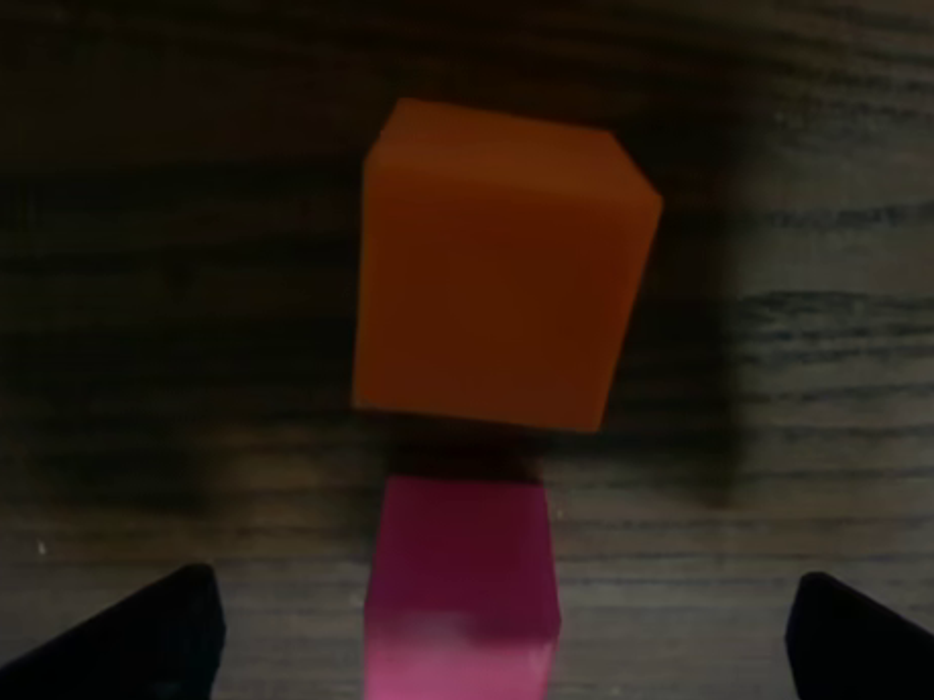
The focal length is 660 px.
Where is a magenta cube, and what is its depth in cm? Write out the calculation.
Location: (462, 609)
Opposite edges: (369, 597), (559, 605)
Apparent span = sqrt((559 - 369)**2 + (605 - 597)**2) = 190 px
Physical span ~ 2.5 cm
Distance from the camera = focal length * physical span / apparent span = 660 * 2.5 / 190 = 8.7 cm
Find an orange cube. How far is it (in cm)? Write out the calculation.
Location: (513, 204)
Opposite edges: (362, 251), (637, 281)
Apparent span = sqrt((637 - 362)**2 + (281 - 251)**2) = 277 px
Physical span ~ 2.4 cm
Distance from the camera = focal length * physical span / apparent span = 660 * 2.4 / 277 = 5.7 cm
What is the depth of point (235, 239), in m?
0.084
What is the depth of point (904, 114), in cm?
7.9
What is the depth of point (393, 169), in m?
0.053
